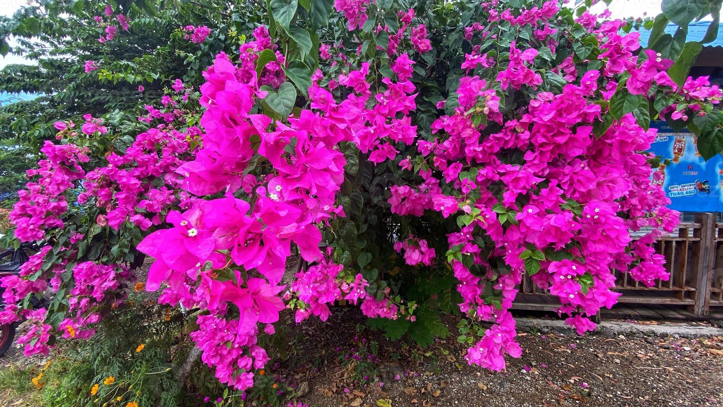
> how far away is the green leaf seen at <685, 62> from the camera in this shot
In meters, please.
0.71 m
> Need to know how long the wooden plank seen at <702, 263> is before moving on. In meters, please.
0.72 m
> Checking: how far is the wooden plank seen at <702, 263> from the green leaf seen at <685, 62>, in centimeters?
280 cm
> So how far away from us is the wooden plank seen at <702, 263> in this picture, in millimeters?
2733 mm
